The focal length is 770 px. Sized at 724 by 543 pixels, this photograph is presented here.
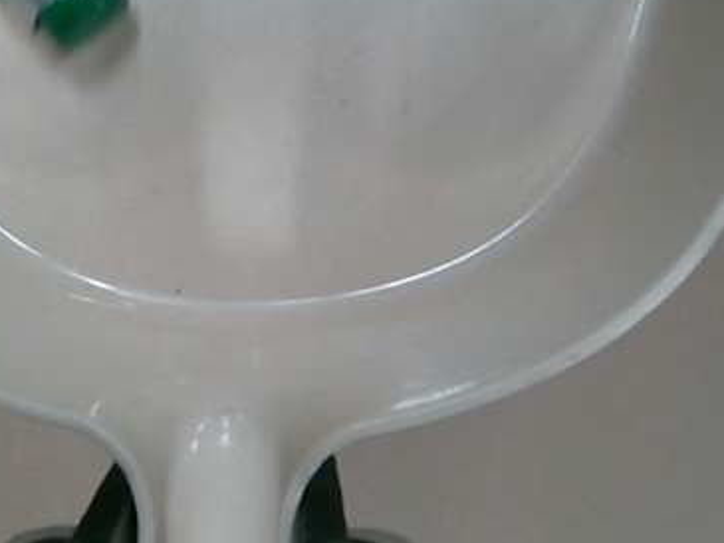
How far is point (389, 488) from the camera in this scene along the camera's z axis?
43.3 centimetres

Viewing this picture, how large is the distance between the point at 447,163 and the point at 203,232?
6.7 centimetres

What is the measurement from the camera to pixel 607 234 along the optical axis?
188 millimetres

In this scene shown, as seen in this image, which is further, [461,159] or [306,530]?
[461,159]

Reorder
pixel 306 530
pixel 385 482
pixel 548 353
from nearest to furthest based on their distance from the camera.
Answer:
pixel 306 530 → pixel 548 353 → pixel 385 482

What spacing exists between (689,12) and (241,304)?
0.435ft

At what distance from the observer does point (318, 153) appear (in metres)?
0.203

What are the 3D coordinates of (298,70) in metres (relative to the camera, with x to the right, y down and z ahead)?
(-0.017, -0.053, 0.198)

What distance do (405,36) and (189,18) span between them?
0.184 ft

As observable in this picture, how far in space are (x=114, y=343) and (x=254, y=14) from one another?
9.1cm

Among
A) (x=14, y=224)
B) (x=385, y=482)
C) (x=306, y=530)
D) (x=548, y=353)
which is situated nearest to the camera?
(x=306, y=530)

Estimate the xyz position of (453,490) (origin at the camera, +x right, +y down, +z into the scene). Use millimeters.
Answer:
(49, 121, 440)

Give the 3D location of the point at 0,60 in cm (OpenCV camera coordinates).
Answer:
(-9.5, -5.5, 19.0)

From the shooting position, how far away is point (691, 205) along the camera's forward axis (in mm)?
179

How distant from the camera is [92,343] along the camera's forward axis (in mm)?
174

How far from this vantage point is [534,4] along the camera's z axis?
0.658 ft

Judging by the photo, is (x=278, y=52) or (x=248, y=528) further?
(x=278, y=52)

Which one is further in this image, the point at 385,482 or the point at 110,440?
the point at 385,482

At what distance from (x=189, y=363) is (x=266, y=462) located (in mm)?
40

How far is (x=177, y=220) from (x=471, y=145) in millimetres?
80

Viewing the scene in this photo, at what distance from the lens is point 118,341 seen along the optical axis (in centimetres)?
17.8

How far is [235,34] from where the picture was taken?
0.194m

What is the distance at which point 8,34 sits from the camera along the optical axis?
189 millimetres
